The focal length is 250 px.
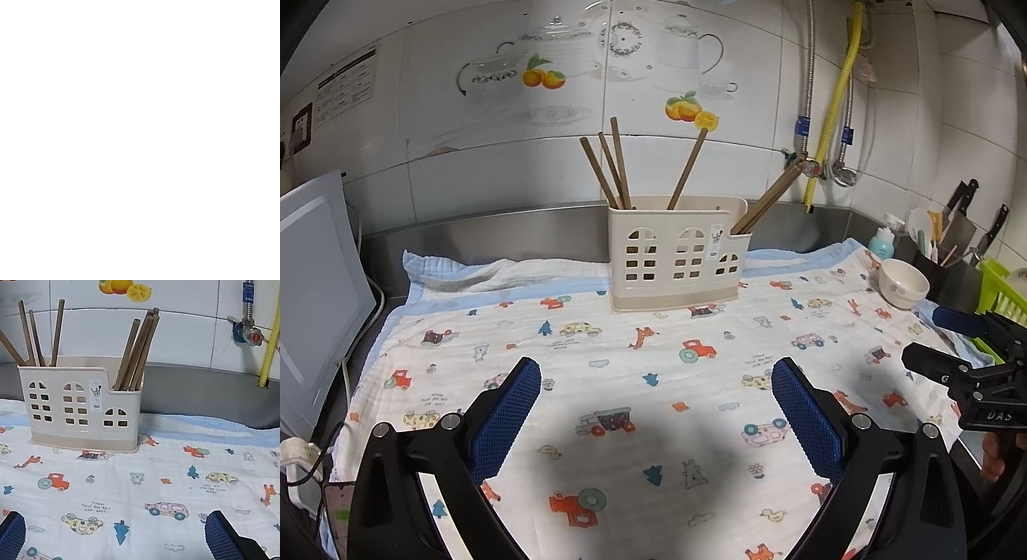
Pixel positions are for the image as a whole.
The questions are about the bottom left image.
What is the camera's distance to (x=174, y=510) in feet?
0.980

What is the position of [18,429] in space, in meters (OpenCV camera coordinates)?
(-0.239, 0.014, 0.447)

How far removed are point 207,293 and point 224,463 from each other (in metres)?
0.321

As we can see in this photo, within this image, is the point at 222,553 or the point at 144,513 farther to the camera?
the point at 144,513

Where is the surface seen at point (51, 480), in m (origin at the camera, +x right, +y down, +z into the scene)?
(-0.126, 0.085, 0.328)

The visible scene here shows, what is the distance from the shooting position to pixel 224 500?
318 mm

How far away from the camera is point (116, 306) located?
444 millimetres

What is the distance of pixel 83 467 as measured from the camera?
360 millimetres

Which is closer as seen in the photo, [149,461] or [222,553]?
[222,553]

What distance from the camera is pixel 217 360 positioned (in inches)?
19.33

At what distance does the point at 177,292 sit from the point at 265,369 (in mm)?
240

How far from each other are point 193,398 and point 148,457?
0.179 m

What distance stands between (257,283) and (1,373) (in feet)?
1.876

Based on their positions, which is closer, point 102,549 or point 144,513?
point 102,549

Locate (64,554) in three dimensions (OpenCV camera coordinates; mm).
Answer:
(-79, 143, 226)

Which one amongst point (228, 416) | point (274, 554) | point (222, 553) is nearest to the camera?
point (222, 553)

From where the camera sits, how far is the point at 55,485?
320 millimetres

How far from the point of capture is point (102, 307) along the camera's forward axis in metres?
0.444

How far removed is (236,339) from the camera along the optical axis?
18.22 inches

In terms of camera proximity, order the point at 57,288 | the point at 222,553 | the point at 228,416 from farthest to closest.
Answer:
the point at 228,416, the point at 57,288, the point at 222,553

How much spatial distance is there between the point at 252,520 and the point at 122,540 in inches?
6.87

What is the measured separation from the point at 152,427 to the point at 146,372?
10.9cm

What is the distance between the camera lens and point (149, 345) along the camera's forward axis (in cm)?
28.4
